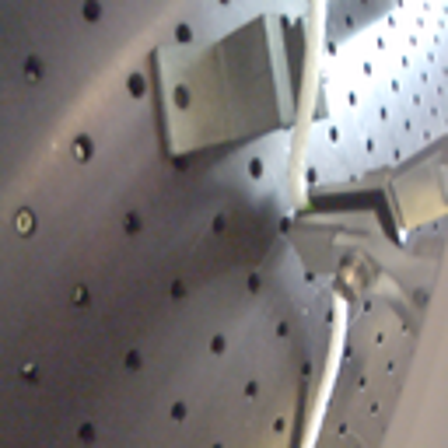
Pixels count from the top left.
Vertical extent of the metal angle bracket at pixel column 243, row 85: 2.9cm
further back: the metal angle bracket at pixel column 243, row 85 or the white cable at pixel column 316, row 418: The white cable
